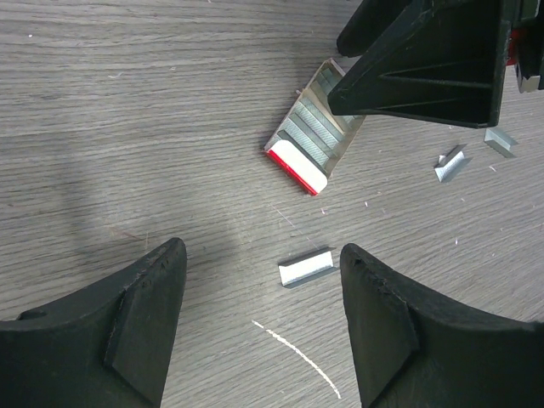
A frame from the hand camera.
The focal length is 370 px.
**Question:** Find the distance between the spot at pixel x=467, y=92 and the camera. In m, please. Roughly is fine. Reply in plain English.
**Answer:** The depth at the spot at pixel x=467, y=92 is 0.16 metres.

**Question:** Which is the more faraway one, the spot at pixel x=351, y=81 or the spot at pixel x=329, y=168? Reply in plain English.
**Answer:** Comparing the spot at pixel x=351, y=81 with the spot at pixel x=329, y=168, the object at greater depth is the spot at pixel x=329, y=168.

**Question:** How far does the spot at pixel x=436, y=80 lie from the point of view of this shot, in m? Roughly is fine. Reply in plain English.
**Answer:** In this image, the depth of the spot at pixel x=436, y=80 is roughly 0.16 metres.

**Question:** So how far away from us is the spot at pixel x=217, y=355 in this picture, in m? Roughly is fine. Reply in plain English.
**Answer:** Looking through the camera, the spot at pixel x=217, y=355 is about 0.18 metres away.

**Question:** depth from camera for the spot at pixel x=40, y=238
In m, please. Roughly is fine. Reply in plain English.
**Answer:** From the viewpoint of this photo, the spot at pixel x=40, y=238 is 0.14 metres away.

